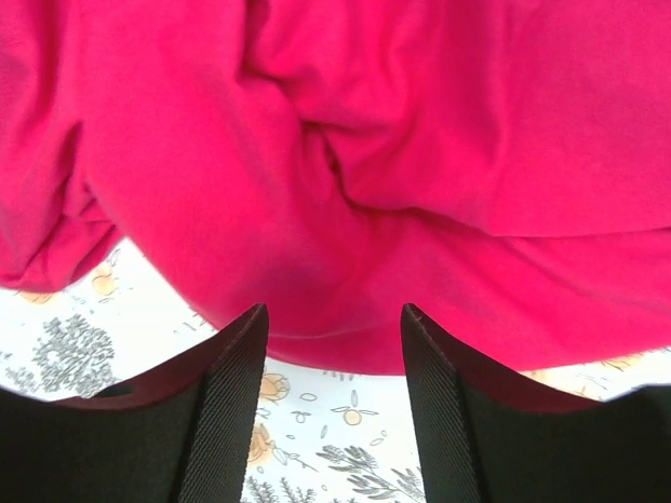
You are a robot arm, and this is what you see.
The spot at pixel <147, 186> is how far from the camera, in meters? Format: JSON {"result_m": 0.170}
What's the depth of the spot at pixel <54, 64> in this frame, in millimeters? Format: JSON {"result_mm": 177}
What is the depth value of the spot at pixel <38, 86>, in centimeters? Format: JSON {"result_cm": 17.7}
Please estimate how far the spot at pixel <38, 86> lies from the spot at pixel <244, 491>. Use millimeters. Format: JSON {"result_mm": 229}
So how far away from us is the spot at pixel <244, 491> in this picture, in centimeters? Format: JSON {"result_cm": 24.2}
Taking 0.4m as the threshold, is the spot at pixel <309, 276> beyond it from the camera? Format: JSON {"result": false}
